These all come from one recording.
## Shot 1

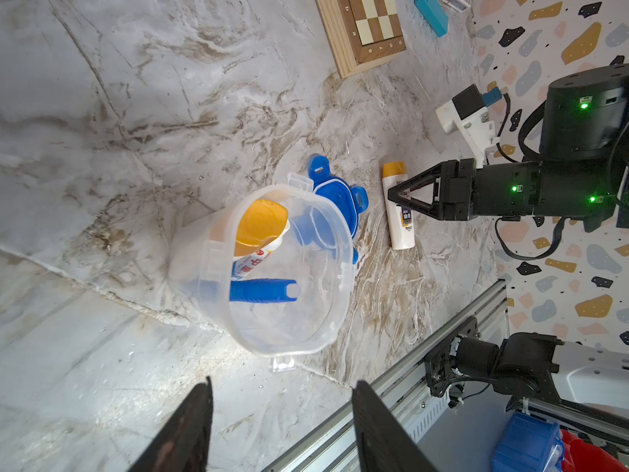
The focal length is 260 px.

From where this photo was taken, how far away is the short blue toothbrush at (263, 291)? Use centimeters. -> It's roughly 16.4cm from the lens.
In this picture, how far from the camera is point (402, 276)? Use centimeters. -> Roughly 44.0cm.
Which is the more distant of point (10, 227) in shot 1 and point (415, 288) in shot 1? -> I'd go with point (415, 288) in shot 1.
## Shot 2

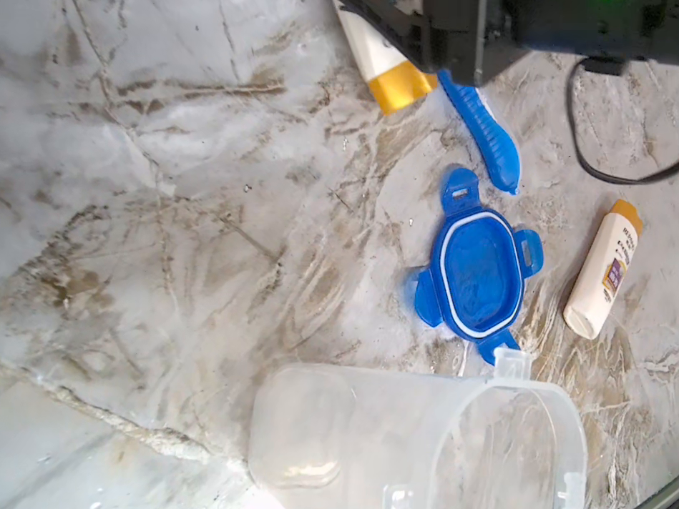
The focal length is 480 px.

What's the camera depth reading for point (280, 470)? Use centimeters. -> 21.8cm.
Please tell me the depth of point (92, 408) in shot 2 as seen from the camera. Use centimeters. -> Approximately 20.5cm.
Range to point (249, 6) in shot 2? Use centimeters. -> Approximately 26.2cm.
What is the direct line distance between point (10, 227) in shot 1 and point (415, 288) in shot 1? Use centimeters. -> It's about 48.9cm.
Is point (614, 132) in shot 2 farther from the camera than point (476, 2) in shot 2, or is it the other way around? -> point (614, 132) in shot 2
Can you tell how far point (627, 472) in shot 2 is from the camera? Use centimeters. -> It's about 40.8cm away.
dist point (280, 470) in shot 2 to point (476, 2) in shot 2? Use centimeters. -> About 19.8cm apart.
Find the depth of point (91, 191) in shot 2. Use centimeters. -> 21.7cm.
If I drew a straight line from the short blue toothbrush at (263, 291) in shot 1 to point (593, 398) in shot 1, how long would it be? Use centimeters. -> Roughly 47.5cm.
